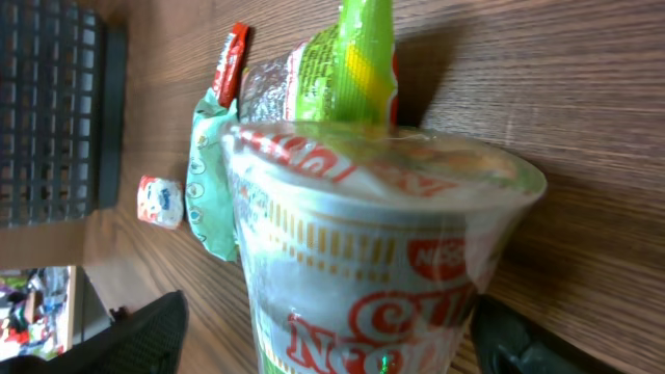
1. Which is the more faraway one, the surface at (126, 83) or the surface at (184, 169)?
surface at (126, 83)
2. If I'm looking through this camera, how far away is the surface at (47, 321)? Answer in centimeters. Leave out the unit.
166.3
3. What's the depth to the surface at (178, 246)? Answer in centimeters. Leave out the unit.
37.5
4. The surface at (533, 248) is how far from the camera? Answer in centimeters. Leave out the unit.
12.4
5. Could you work out the distance between the surface at (167, 181) and the surface at (178, 246)? Answer in centimeters. Leave out the unit.
7.9
6. For the surface at (167, 181) and the surface at (285, 306), how much farther from the camera is the first? Answer in centimeters. Leave out the unit.
26.2
